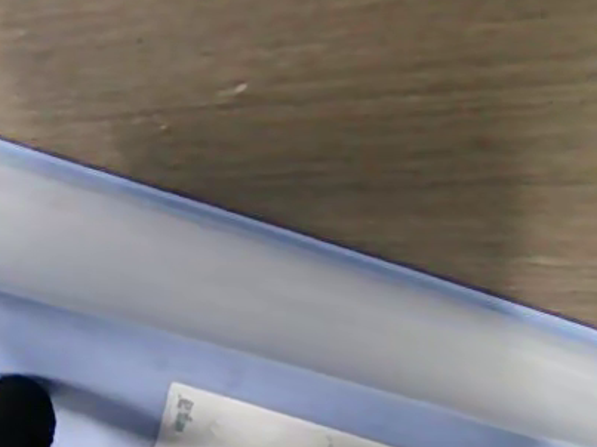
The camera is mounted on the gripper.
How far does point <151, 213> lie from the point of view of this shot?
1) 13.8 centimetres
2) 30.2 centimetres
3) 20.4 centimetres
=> 1
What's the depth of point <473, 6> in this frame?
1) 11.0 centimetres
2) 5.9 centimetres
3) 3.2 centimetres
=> 1
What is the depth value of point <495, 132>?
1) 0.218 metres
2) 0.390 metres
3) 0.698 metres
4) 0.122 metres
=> 4
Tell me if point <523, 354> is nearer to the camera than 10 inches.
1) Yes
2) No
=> 1
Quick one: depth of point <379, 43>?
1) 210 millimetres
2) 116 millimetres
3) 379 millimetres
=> 2
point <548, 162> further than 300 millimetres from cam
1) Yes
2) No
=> 2
